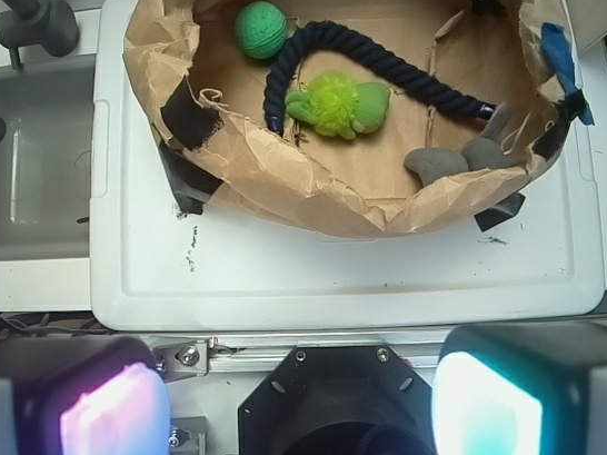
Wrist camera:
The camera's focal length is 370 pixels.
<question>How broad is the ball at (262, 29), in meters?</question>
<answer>0.039 m or so.</answer>
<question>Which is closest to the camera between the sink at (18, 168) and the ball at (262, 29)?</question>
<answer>The nearer one is the ball.</answer>
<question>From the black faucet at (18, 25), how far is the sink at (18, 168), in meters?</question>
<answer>About 0.147 m, straight-line.</answer>
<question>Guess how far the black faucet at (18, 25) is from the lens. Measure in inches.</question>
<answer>That's 11.4 in.</answer>
